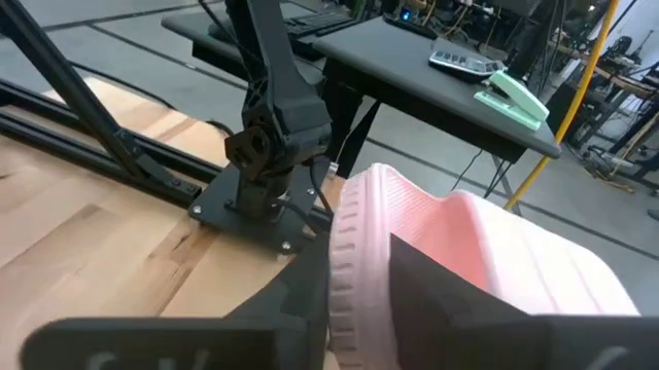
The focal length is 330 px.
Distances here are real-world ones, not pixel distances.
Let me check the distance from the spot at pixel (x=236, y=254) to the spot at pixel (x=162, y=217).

9.6 cm

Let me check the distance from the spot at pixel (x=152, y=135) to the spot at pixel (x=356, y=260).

47.8 cm

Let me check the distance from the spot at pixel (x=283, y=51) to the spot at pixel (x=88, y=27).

297.1 cm

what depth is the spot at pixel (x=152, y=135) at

48.1 cm

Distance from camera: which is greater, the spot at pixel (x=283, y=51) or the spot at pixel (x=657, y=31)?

The spot at pixel (x=657, y=31)

